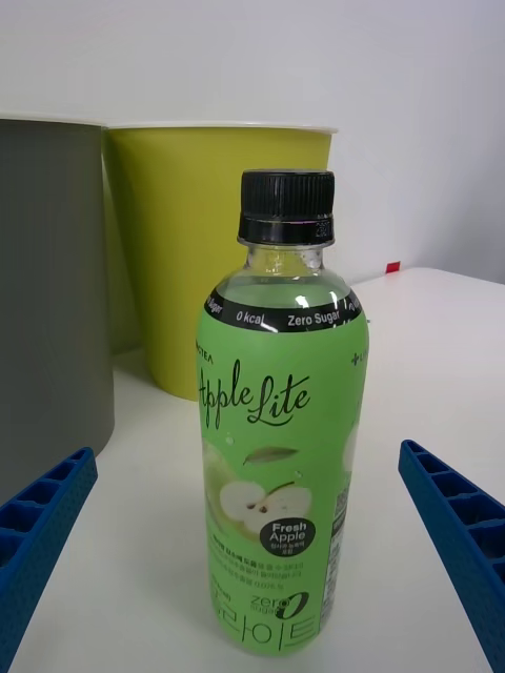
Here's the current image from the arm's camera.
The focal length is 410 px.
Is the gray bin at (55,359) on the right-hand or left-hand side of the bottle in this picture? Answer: left
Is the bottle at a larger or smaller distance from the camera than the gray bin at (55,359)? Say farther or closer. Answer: closer
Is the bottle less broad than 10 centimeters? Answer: yep
